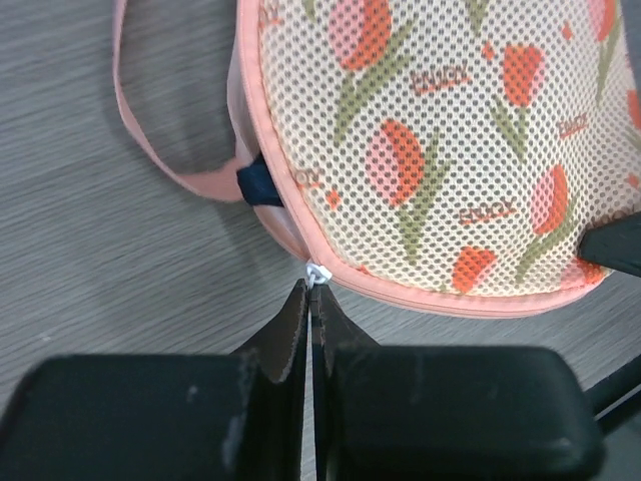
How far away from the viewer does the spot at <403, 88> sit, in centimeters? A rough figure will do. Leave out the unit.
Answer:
15
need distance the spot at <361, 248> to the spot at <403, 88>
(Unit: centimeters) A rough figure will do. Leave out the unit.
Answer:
6
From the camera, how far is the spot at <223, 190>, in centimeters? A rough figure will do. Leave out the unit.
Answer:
17
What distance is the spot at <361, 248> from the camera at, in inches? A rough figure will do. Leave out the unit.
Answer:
6
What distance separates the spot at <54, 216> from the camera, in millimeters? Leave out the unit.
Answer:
159
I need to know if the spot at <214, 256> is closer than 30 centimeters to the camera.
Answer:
Yes.
